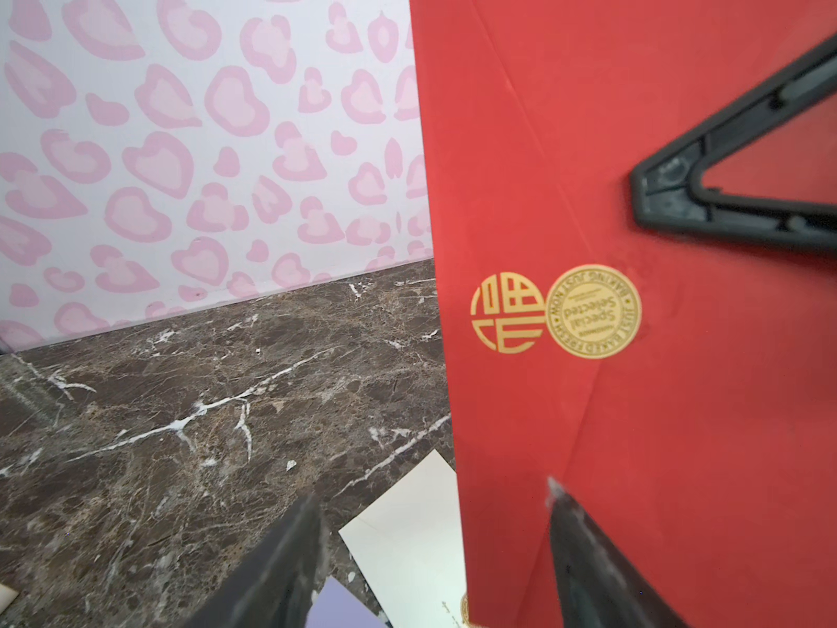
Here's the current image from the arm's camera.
How far is the gold seal located at column 591, row 304 displaced vertically from the end effector's aim, in the end effector frame?
A: down by 0.05 m B: up by 0.05 m
B: up by 0.05 m
Side offset from my fingertips to the gold seal located at column 591, row 304?
A: right by 0.04 m B: left by 0.04 m
A: right by 0.04 m
Do we move right or left to line up with the envelope located at column 707, row 426?
A: right B: left
A: right
Please estimate how far the gold seal located at column 591, row 304 lies ahead of the gripper tips along its pointing axis.
A: 0.04 m B: 0.02 m C: 0.15 m D: 0.08 m
B: 0.02 m
From the end effector's own viewpoint, up or down to point at the envelope located at column 707, row 426?
A: down B: up
B: up
